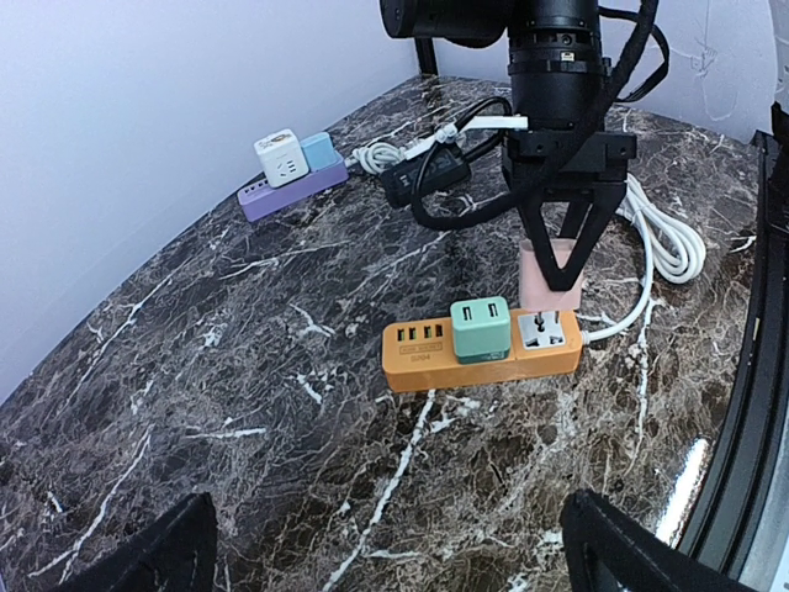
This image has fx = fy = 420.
Tell me the distance from the viewpoint to the green adapter. Measure in metres. Digits only.
Answer:
0.279
What is the depth gap between the gripper fingertips and the orange power strip, along the approach direction only, in metres? Digits only.
Answer:
0.211
How far are the tips of the gripper jaws from the pink plug, in metres? Digits only.
Answer:
0.205
sideways offset the orange power strip vs gripper
Measure in metres. Digits only. Count right as positive.
Answer:
0.024
Sideways move to line up with the green adapter, please. Measure in metres. Digits only. Use signs: + is right.
Answer:
0.062
